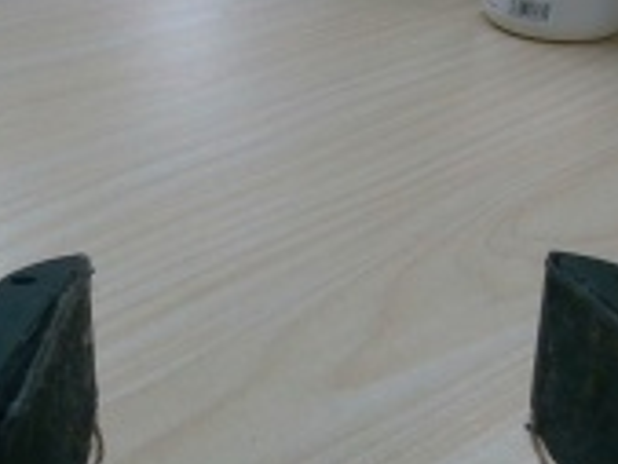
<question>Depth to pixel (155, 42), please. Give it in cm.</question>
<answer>~37.3 cm.</answer>
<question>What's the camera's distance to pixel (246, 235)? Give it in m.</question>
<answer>~0.242 m.</answer>
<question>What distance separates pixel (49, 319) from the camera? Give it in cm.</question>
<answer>~8.4 cm.</answer>
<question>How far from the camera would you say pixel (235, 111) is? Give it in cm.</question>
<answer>~31.2 cm.</answer>
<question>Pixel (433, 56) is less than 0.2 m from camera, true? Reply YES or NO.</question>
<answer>NO.</answer>
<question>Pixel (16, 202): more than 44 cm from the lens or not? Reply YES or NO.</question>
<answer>NO.</answer>
